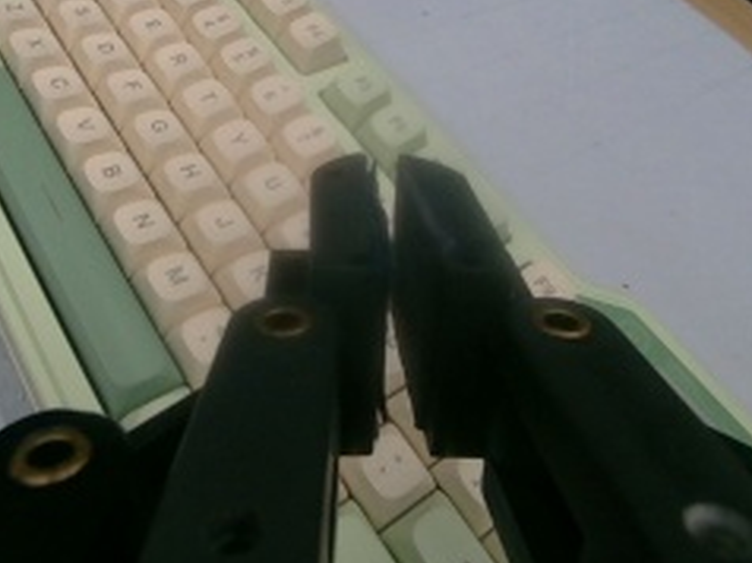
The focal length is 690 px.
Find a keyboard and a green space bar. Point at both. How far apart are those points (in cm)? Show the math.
Keyboard: pixel (131, 71), depth ≈ 21.4 cm
Green space bar: pixel (109, 324), depth ≈ 16.3 cm
Offset in the image plane ≈ 7.0 cm
Depth offset = 21.4 − 16.3 = 5.1 cm
Total distance = √(offset in the image plane² + depth offset²) = √(7.0² + 5.1²) = 8.7 cm
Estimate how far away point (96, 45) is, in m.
0.22
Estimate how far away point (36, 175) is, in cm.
18.5
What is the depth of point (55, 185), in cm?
18.5
